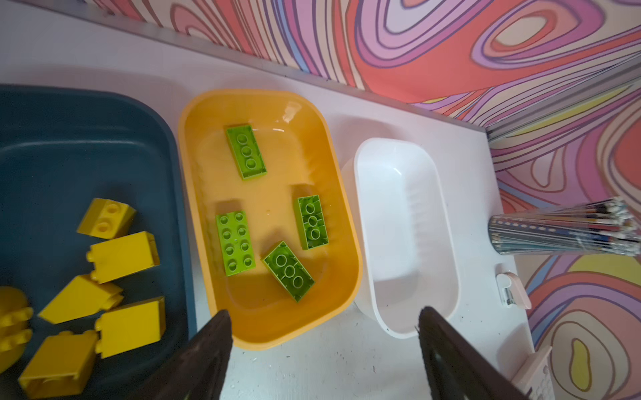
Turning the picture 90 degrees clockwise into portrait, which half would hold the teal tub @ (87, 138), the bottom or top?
top
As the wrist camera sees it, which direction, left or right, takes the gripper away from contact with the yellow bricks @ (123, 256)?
right
